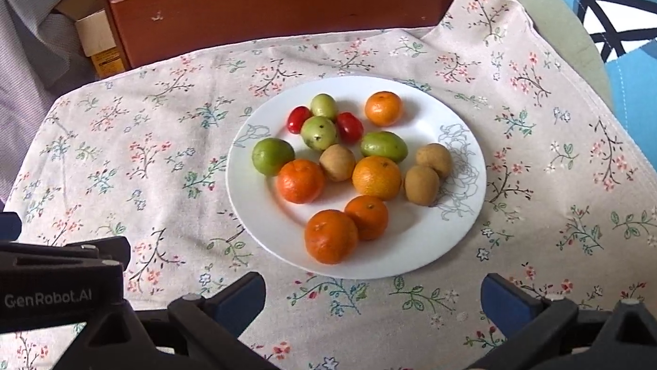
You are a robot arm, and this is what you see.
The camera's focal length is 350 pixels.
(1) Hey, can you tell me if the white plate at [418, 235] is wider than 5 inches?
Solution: yes
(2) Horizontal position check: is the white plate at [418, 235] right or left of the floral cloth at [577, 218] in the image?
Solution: left
